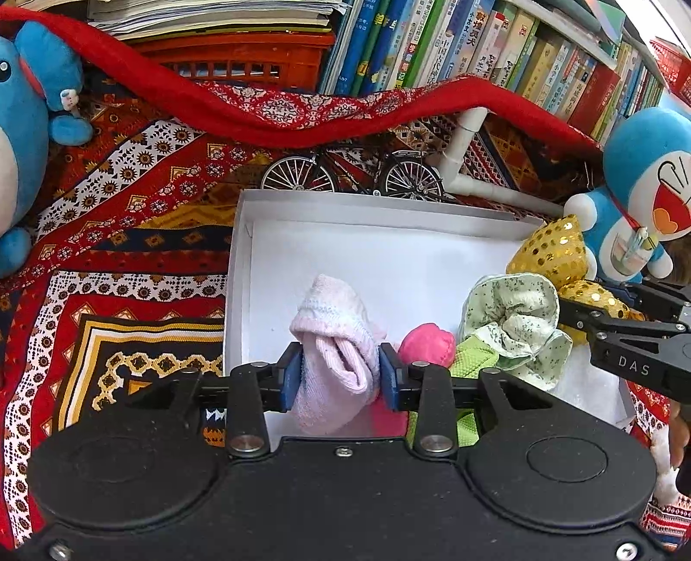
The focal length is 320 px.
Input: Note to self: check how much farther the small model bicycle at pixel column 412, row 178 is from the camera than the patterned red cloth at pixel column 129, row 241. (Unit: mm) Number only.
Output: 87
Input: Is the distance from the camera to the white box at pixel column 242, row 267 greater than the distance to the pink sock at pixel column 333, row 345? Yes or no?
Output: yes
Input: distance from camera to the pink ball at pixel column 425, row 347, in mm? Number only.
Output: 149
Input: Estimate the camera's range to the pale green flowered scrunchie at pixel column 514, row 319. (Unit: mm) Number only.
Output: 188
